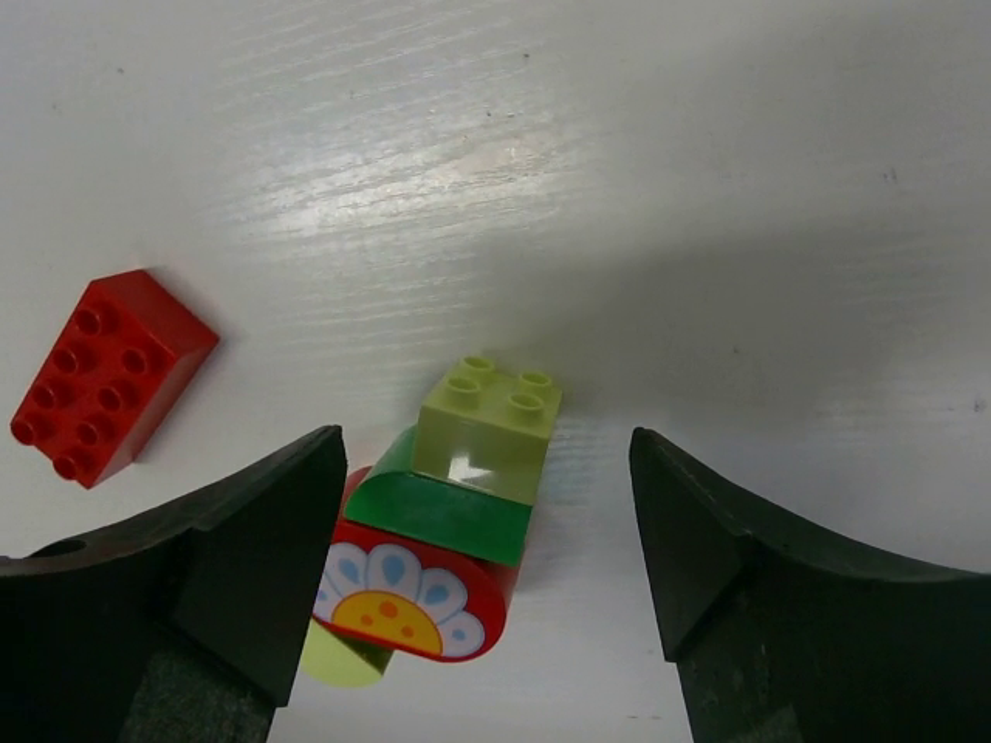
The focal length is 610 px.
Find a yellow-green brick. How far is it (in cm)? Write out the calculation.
Position in the image: (486, 418)
Edge pixels: (422, 409), (549, 443)
Apparent size = √((549 - 422)² + (443 - 409)²) = 131 px
Actual size ≈ 3.1 cm
Distance from the camera = focal length · actual size / apparent size = 610 · 3.1 / 131 = 14.4 cm
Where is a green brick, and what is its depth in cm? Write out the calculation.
Position in the image: (442, 514)
Edge pixels: (371, 471), (528, 517)
Apparent size = √((528 - 371)² + (517 - 471)²) = 164 px
Actual size ≈ 4.1 cm
Distance from the camera = focal length · actual size / apparent size = 610 · 4.1 / 164 = 15.2 cm
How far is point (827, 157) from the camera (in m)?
0.138
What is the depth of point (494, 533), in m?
0.150
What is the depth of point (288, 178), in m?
0.163
